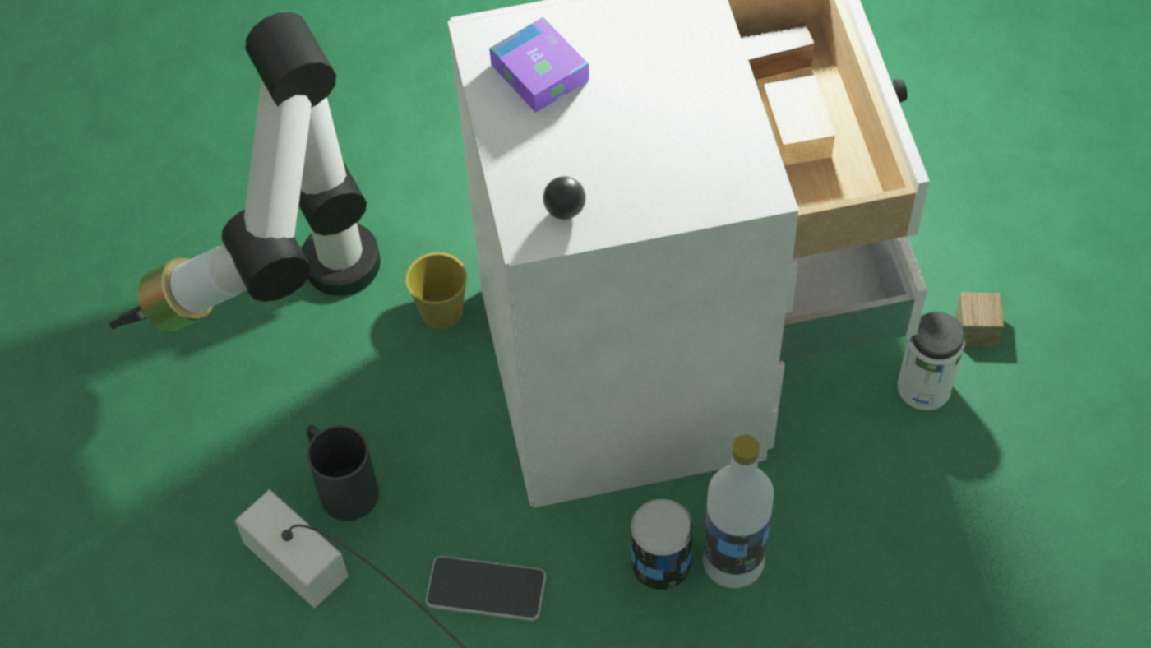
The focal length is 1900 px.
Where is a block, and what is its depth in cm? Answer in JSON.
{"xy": [799, 120], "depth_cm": 210.6}
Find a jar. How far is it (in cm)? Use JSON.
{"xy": [931, 361], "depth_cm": 236.4}
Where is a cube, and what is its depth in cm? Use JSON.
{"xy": [981, 318], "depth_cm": 247.9}
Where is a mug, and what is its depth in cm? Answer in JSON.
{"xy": [338, 461], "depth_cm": 242.0}
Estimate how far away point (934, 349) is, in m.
2.351
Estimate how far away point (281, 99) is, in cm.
221.1
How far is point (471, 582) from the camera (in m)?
2.349
